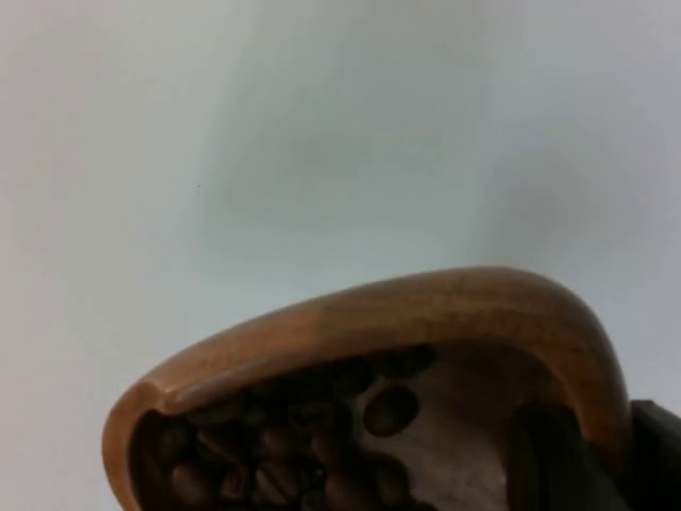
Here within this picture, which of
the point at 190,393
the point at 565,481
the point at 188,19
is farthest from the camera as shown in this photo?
the point at 188,19

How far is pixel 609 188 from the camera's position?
10.26 inches

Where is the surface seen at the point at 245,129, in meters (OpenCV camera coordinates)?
(-0.037, -0.057, 0.255)

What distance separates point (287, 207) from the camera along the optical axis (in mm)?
258

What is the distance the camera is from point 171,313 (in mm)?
259

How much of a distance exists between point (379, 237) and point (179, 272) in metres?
0.081

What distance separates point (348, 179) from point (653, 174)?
122 millimetres

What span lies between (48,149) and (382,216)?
133 mm

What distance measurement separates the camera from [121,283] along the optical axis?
258 mm

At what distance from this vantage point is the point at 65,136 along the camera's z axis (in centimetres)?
25.4

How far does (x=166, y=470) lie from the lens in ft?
0.406

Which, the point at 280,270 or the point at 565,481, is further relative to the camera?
the point at 280,270

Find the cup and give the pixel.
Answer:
[382,340]

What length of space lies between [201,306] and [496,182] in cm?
12.8

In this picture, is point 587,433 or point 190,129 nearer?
point 587,433

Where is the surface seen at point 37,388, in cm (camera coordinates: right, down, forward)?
(-12.0, 4.5, 26.0)

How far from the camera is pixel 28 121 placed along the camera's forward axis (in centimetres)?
25.3

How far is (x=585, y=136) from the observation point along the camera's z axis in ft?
0.850
